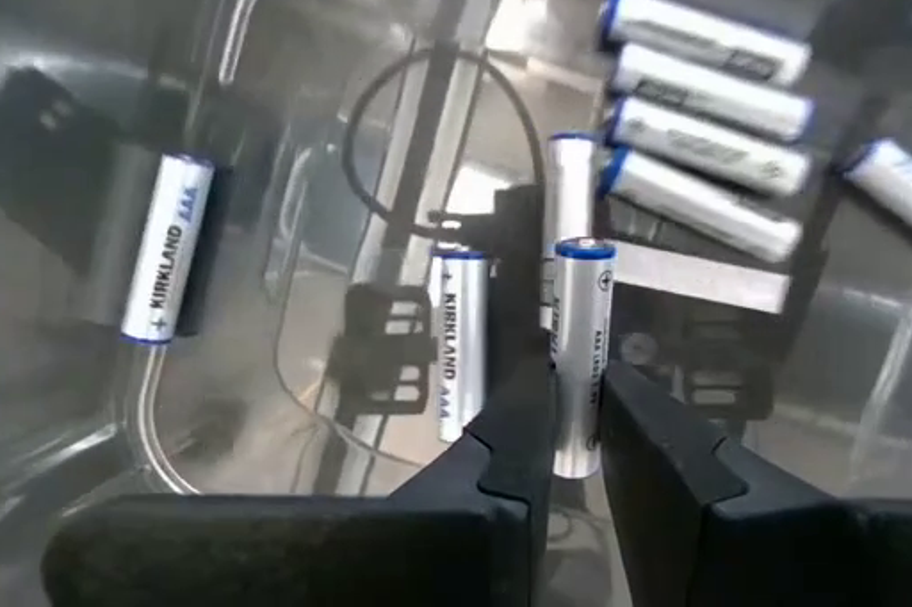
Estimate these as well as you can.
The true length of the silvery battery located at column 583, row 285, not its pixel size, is 0.043m.
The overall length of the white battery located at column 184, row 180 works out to 0.042m.
